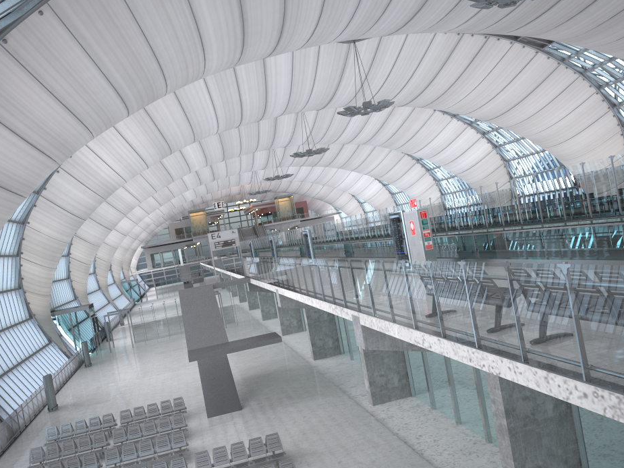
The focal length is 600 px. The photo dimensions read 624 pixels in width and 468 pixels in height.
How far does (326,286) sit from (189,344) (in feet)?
39.8

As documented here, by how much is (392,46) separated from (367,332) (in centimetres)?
3522

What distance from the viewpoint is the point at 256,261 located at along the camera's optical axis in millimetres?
26065

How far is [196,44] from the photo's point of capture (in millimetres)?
26341

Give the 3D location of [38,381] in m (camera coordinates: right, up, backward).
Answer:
(-16.30, -8.77, -35.67)

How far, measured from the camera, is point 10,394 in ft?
102

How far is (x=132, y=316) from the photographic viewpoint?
4873 centimetres

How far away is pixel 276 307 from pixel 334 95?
17.6 m

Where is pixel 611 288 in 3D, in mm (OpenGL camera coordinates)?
(2353, -427, -4687)

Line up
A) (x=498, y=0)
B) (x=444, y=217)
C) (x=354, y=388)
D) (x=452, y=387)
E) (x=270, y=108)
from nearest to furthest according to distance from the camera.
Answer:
(x=452, y=387), (x=444, y=217), (x=498, y=0), (x=354, y=388), (x=270, y=108)

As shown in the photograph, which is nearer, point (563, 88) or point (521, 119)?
point (563, 88)

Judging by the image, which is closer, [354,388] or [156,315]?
[354,388]

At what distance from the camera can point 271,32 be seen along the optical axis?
28.3 meters

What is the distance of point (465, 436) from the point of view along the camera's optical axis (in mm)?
17752

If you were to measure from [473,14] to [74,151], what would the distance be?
22.0m

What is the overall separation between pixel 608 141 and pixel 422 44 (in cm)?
2001

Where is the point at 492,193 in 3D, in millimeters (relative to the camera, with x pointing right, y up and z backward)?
(5475, 1214, -18088)

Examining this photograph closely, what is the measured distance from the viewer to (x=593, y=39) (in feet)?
119

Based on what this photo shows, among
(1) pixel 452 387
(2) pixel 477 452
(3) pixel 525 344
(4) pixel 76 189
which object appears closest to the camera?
(3) pixel 525 344

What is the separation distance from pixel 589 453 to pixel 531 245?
15.2 ft

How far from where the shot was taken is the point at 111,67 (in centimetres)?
2449

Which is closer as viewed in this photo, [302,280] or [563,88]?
[302,280]

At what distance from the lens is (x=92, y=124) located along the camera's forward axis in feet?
88.7
